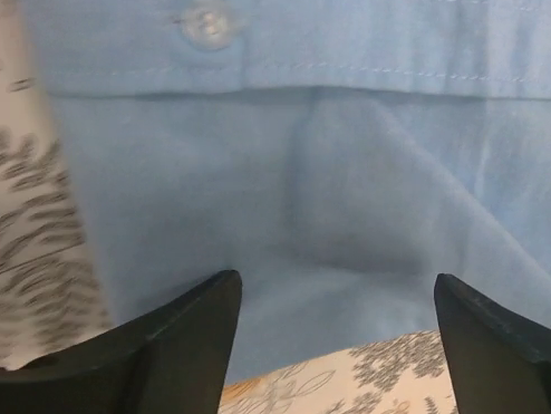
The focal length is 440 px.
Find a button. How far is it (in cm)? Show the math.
Location: (209, 22)
Edge pixels: (195, 43), (224, 1)
Size in the image = √((224 - 195)² + (43 - 1)²) = 51 px
Real size ≈ 1.2 cm
Depth = focal length × real size / size in the image = 440 × 1.2 / 51 = 10.4 cm
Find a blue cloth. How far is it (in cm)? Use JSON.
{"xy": [399, 121], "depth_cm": 13.3}
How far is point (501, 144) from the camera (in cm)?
14.7
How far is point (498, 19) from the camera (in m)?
0.126
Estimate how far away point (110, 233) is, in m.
0.124
